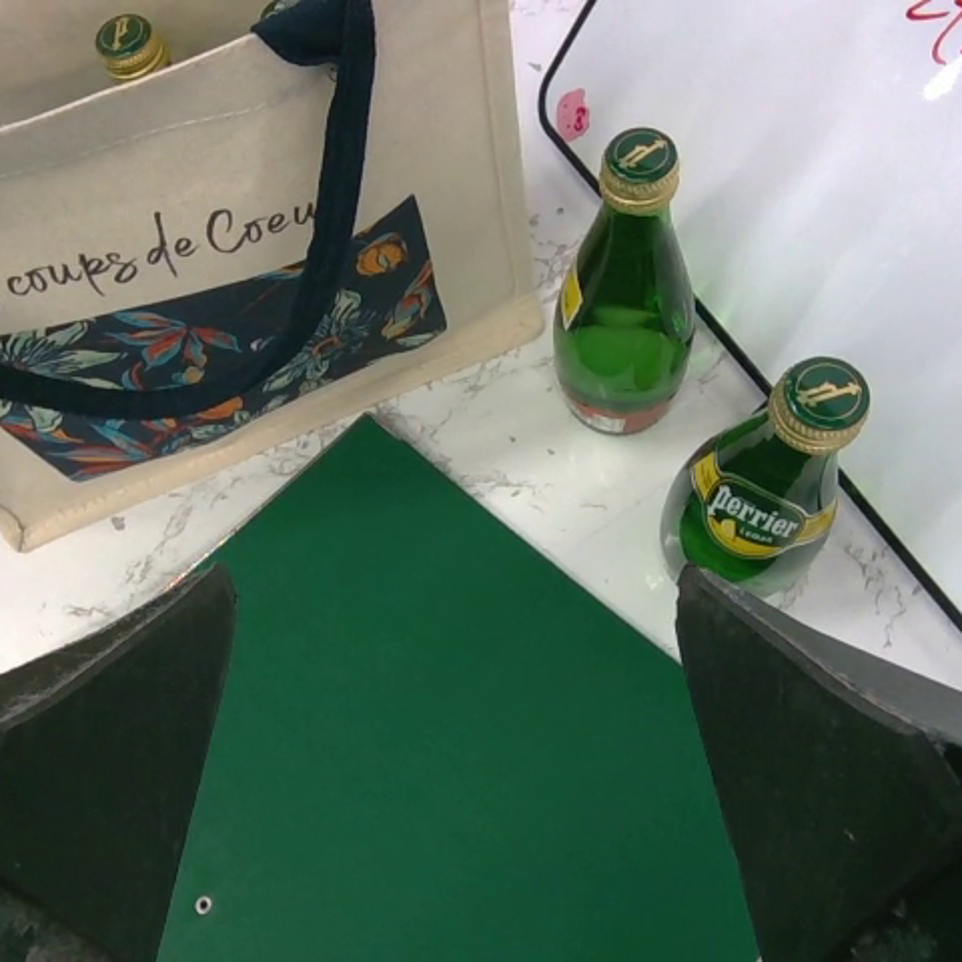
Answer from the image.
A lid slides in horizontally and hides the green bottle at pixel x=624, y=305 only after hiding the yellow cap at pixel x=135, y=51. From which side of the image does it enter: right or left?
left

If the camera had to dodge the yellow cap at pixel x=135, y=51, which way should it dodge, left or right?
right

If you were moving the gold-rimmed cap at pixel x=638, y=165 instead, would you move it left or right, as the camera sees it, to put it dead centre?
left

